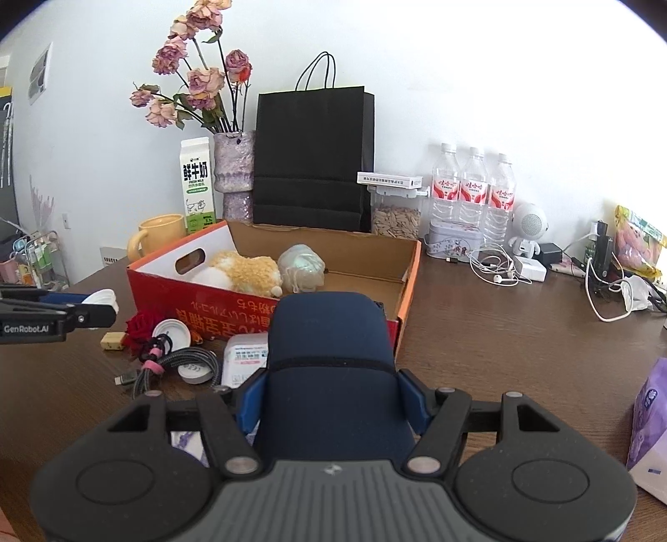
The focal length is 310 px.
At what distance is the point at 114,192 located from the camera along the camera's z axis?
949mm

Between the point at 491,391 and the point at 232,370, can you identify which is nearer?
the point at 232,370

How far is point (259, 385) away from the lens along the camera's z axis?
112 mm

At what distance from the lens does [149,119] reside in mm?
509

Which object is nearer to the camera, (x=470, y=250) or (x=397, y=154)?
(x=470, y=250)

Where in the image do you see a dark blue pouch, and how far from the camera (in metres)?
(329, 350), 0.126 metres

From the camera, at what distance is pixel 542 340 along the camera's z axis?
33.1 cm

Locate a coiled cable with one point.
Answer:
[176,361]

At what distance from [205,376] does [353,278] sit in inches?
10.76

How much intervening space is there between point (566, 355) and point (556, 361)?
0.092 ft

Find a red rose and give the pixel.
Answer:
(139, 327)

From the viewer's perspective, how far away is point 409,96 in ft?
1.827

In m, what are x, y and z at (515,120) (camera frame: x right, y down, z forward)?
(0.392, -0.390, 0.501)

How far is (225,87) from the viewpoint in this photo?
1.910ft

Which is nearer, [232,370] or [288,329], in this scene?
[288,329]

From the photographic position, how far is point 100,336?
31.1 centimetres

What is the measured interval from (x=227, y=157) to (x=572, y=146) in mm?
787

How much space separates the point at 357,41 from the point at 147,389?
30.01 inches

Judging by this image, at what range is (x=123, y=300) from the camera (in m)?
0.392

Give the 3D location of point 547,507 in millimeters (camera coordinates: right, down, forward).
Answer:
(38, 37, 36)
